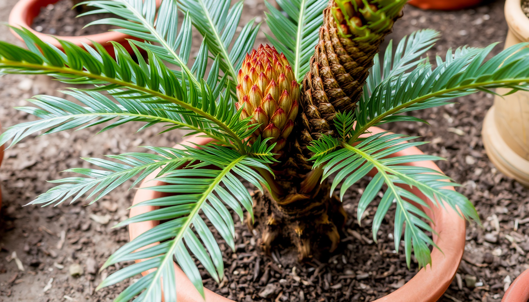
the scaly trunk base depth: 0.611 m
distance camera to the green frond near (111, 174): 0.493 m
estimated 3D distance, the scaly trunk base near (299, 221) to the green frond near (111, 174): 0.243 m
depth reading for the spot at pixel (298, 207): 0.584 m
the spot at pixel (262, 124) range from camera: 0.480 m
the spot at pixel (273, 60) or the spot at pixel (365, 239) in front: the spot at pixel (273, 60)
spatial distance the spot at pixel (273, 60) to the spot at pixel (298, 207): 0.197 m
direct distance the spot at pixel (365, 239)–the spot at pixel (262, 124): 0.308 m
